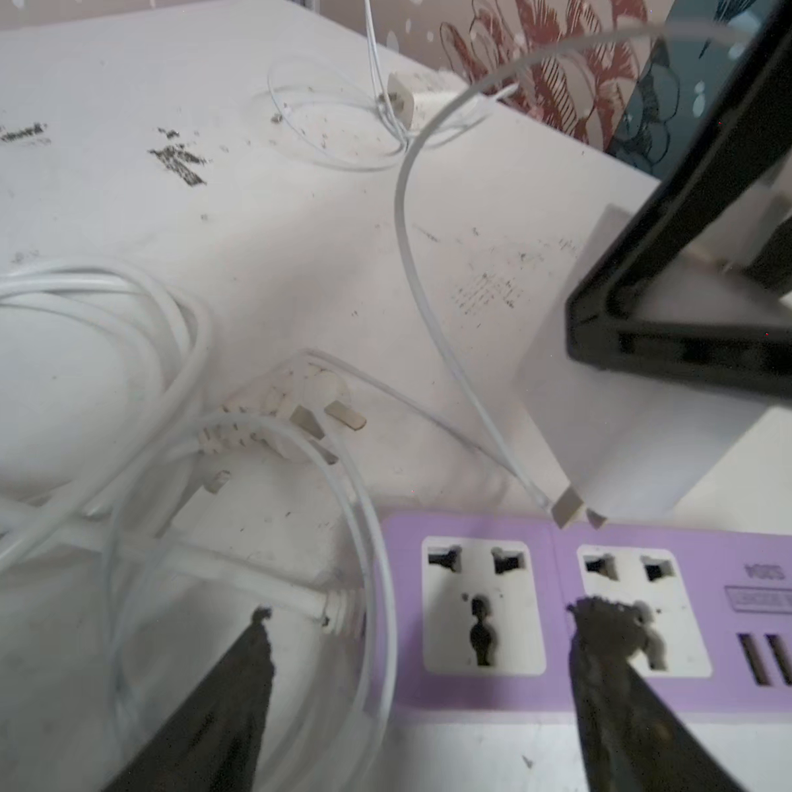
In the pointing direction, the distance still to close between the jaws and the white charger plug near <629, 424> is 1.5 cm.
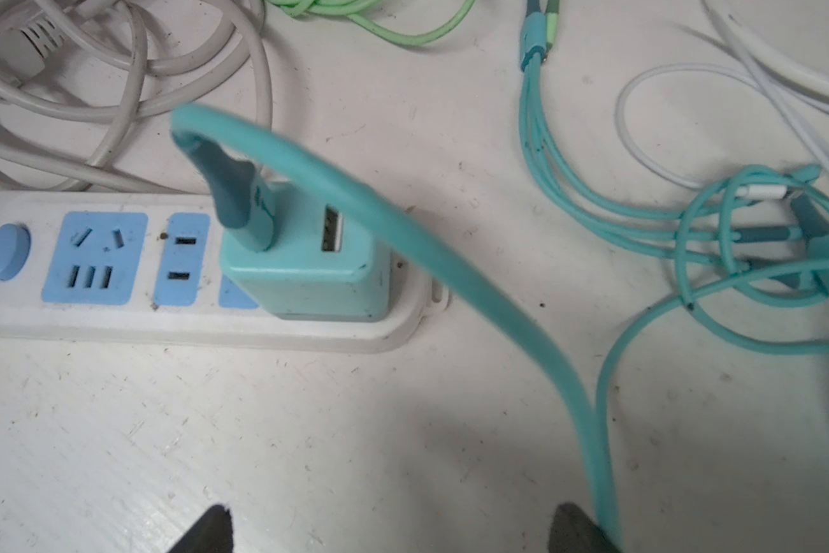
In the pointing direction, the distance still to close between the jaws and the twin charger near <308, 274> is 3.3 cm.
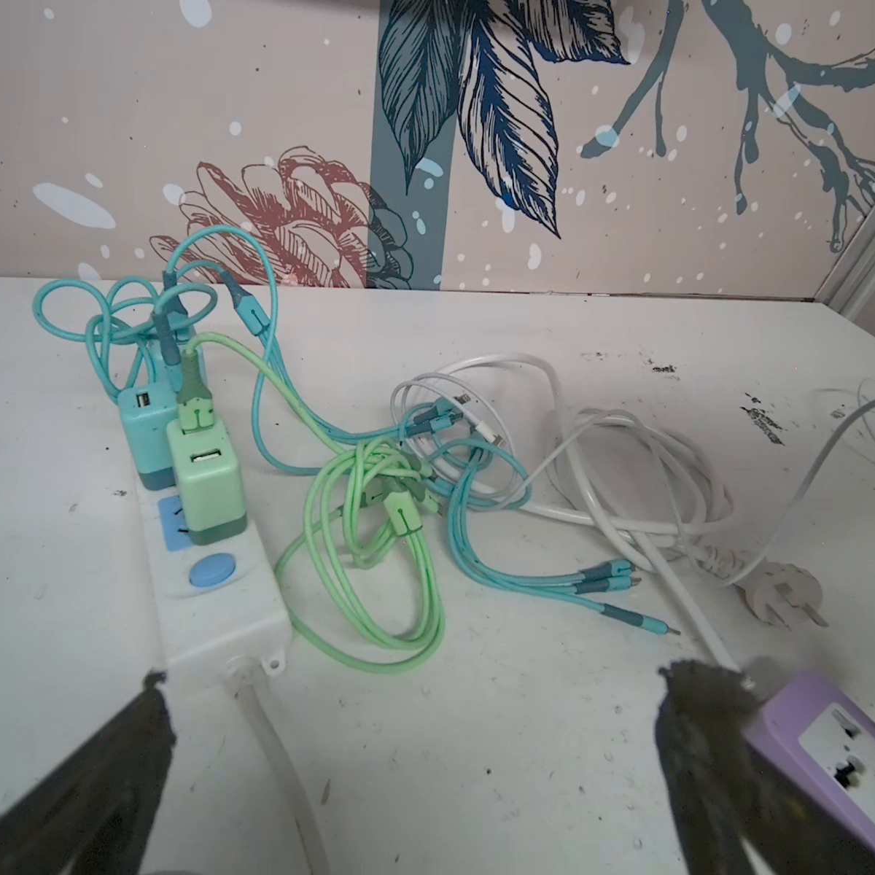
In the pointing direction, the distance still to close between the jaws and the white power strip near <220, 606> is 9.8 cm.
